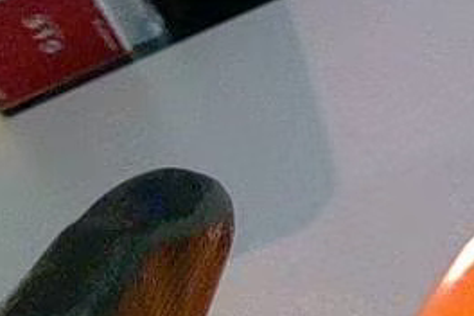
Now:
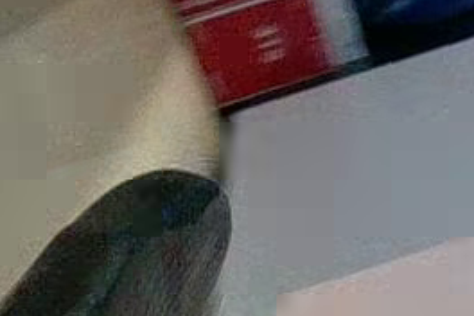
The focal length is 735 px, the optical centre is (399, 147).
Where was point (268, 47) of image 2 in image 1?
[42, 39]
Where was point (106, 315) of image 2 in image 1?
on the gripper
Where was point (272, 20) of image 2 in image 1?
[39, 9]
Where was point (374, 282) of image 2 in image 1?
out of view
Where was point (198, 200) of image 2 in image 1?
on the gripper
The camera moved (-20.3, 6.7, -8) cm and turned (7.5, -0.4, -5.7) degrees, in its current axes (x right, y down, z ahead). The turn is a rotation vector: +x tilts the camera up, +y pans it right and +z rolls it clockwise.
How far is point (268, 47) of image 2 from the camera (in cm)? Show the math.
In image 1: (42, 39)
Lens distortion: small
With the camera's turn undone = (42, 39) rotated by (-7.5, 0.4, 5.7) degrees = (61, 102)
Disparity in x = 61 - 268 = -207 px
Pixels from centre = 61 - 399 = -338 px
Depth = (focal length * move right - pixels from centre * move ahead) / disparity = (735 * (-20.3) - (-338) * (-8)) / (-207) = (-14920.5 - 2704) / (-207) = -17624.5 / (-207) = 85.1 cm
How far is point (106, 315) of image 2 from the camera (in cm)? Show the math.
In image 1: it moves with the camera, so can't triangulate
Estimated depth ~ 6.7 cm
